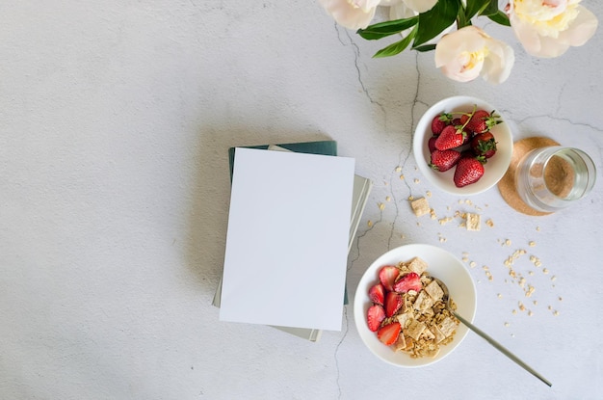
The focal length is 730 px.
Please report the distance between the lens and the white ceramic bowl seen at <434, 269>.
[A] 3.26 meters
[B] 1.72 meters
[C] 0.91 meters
[C]
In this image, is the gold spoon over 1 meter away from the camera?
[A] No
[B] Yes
[A]
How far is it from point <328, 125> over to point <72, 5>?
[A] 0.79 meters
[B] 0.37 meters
[B]
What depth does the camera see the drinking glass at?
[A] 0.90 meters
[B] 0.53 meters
[A]
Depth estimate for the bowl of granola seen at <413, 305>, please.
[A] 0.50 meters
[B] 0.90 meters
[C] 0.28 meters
[B]
